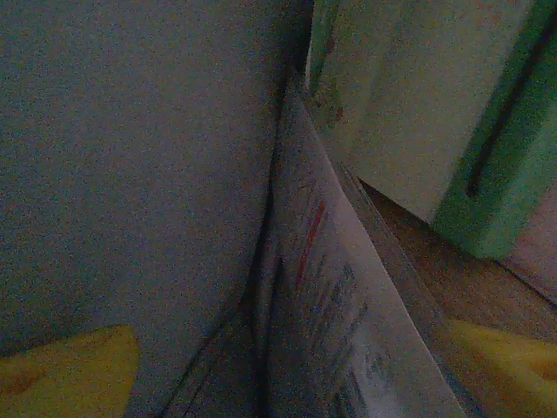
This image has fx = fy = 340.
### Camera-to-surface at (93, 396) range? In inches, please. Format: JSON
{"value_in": 3}

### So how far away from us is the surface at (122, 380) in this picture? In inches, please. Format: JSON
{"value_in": 3}

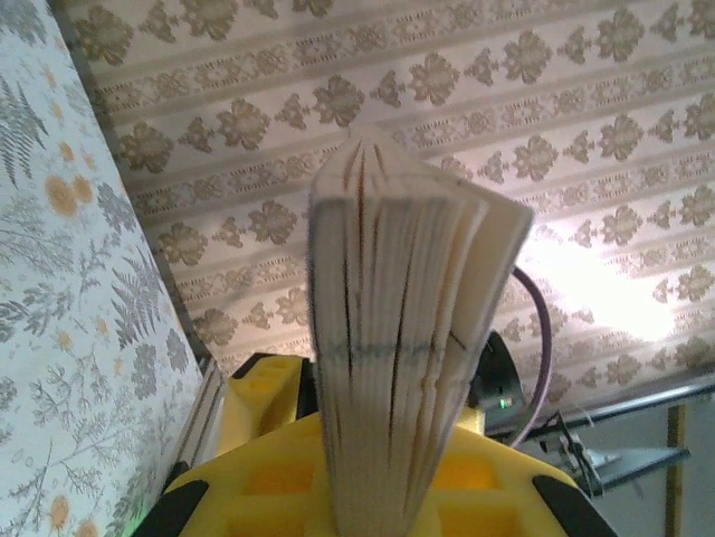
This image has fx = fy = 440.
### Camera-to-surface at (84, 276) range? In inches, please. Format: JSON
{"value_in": 17}

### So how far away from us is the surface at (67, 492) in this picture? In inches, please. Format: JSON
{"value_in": 13}

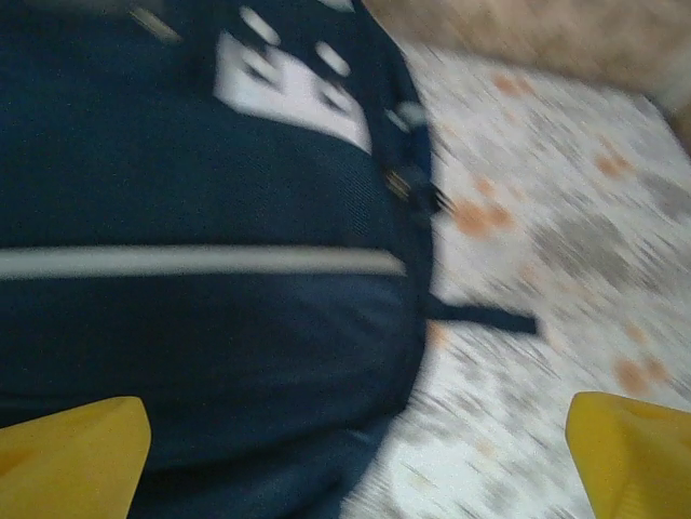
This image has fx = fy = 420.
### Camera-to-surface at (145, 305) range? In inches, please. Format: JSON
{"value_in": 8}

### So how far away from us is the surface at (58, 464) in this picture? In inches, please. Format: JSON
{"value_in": 3}

